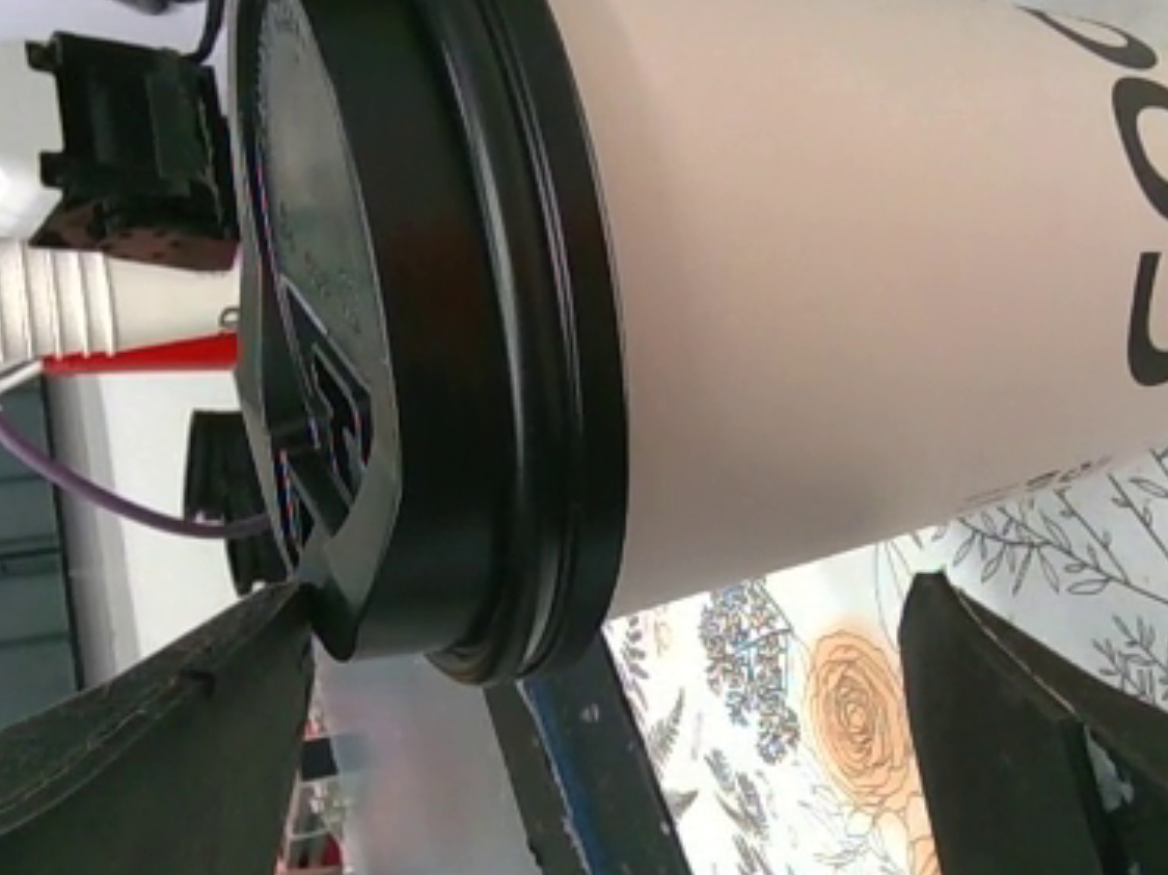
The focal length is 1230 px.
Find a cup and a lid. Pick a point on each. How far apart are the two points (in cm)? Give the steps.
Cup: pixel (752, 266), depth ~ 11.4 cm
Lid: pixel (431, 344), depth ~ 10.2 cm
Gap across the image ~ 2.9 cm
Depth gap = 11.4 - 10.2 = 1.2 cm
Distance = sqrt(gap across the image**2 + depth gap**2) = sqrt(2.9**2 + 1.2**2) = 3.1 cm
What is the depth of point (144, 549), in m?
2.498
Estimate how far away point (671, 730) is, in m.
0.346
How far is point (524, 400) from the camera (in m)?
0.104
